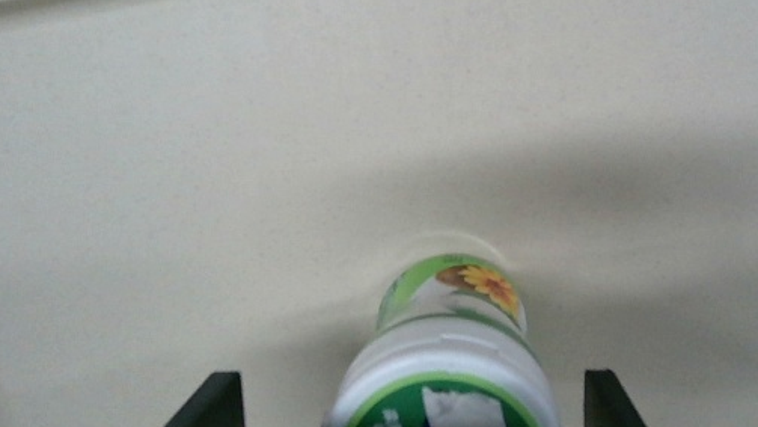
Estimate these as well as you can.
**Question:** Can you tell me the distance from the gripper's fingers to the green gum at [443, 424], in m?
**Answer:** 0.035 meters

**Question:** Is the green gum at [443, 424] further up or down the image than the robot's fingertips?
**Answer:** down

